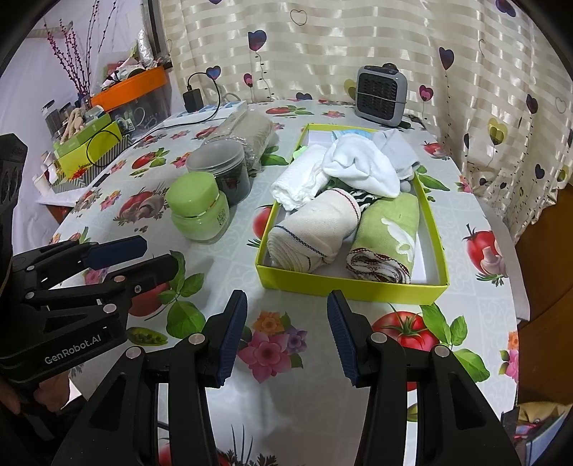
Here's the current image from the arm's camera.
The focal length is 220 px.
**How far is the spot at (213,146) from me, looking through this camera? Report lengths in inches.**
9.5 inches

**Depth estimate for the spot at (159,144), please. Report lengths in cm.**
44.1 centimetres

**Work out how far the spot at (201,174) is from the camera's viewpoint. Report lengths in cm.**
19.8 centimetres

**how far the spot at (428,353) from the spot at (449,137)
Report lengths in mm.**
631 millimetres

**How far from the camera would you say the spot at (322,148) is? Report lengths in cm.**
23.0 centimetres

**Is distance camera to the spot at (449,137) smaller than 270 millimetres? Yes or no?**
no

